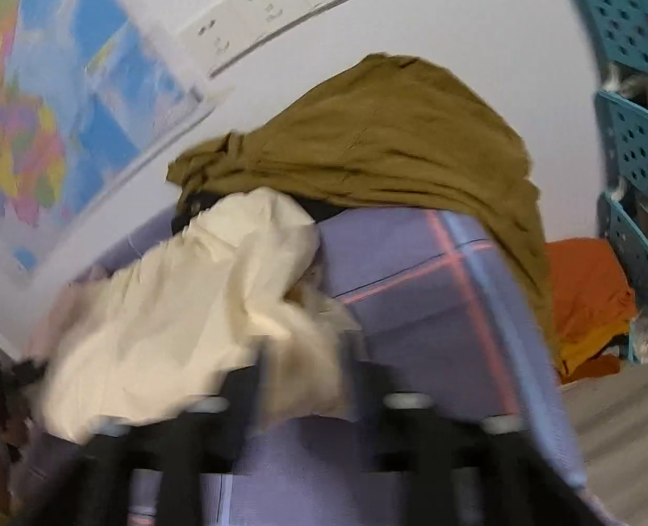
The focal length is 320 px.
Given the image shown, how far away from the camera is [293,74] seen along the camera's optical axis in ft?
1.238

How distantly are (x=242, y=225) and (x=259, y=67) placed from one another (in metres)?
0.253

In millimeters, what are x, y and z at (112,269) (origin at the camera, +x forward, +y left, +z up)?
(550, 426, -13)

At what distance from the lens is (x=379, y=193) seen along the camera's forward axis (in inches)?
9.67

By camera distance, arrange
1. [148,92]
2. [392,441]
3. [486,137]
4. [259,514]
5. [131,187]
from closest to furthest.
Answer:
[392,441] < [259,514] < [486,137] < [148,92] < [131,187]

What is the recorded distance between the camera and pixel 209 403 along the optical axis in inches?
3.11

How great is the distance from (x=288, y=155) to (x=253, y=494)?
0.877ft

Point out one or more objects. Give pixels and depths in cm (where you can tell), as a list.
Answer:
- orange cloth (585, 289)
- yellow garment (197, 320)
- bare sheet (433, 300): 17.6 cm

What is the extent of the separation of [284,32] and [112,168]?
36.4cm

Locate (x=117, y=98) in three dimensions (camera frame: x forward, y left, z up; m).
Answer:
(0.373, 0.314, 0.255)

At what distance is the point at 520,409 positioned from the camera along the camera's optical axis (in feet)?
0.362

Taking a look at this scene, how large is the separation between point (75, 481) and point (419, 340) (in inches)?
6.39

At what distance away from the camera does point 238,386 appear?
0.291 feet

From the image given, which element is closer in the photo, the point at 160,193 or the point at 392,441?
the point at 392,441

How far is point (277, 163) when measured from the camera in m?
0.288

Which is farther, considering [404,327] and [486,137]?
[486,137]

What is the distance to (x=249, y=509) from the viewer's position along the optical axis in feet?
0.454

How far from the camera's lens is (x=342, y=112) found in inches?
11.15
